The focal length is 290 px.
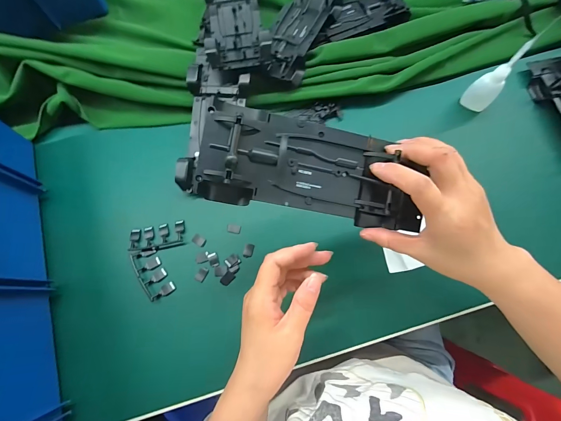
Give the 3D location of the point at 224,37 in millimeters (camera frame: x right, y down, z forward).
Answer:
(-72, -223, 370)

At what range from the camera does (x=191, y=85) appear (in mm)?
362

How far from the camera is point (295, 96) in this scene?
382mm

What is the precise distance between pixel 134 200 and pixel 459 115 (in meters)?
0.46

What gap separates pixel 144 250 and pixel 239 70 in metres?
0.25

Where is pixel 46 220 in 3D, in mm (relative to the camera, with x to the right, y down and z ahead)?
(-290, 12, 354)

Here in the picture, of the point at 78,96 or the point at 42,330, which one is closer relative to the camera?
the point at 42,330

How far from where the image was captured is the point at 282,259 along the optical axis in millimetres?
236

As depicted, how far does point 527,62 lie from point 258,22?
377 millimetres

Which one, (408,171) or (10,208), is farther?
(10,208)

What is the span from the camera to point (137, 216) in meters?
0.36

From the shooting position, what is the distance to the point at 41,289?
12.48 inches

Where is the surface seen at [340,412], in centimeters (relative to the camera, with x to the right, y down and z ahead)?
(4.7, 15.9, 22.5)

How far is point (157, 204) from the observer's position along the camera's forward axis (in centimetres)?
36.7

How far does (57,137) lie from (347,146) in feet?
1.29

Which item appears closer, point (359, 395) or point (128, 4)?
point (359, 395)

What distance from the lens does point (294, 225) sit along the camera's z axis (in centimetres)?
36.6

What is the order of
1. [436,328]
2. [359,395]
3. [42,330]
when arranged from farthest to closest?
1. [436,328]
2. [42,330]
3. [359,395]

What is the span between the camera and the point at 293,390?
1.069 ft

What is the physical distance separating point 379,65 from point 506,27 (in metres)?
0.19

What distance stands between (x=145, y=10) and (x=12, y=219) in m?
0.36

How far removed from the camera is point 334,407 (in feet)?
0.75

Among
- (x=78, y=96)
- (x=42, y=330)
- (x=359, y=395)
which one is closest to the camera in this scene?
(x=359, y=395)
